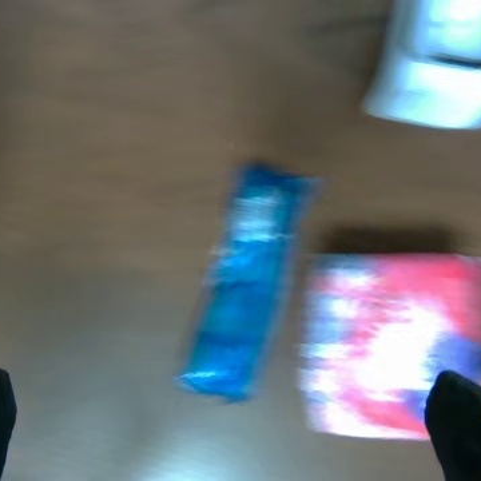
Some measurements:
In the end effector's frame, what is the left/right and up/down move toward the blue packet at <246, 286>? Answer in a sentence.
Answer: You'd move 2.3 centimetres right and 11.9 centimetres down.
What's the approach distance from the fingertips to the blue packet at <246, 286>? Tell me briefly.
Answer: About 23.5 centimetres, forward only.
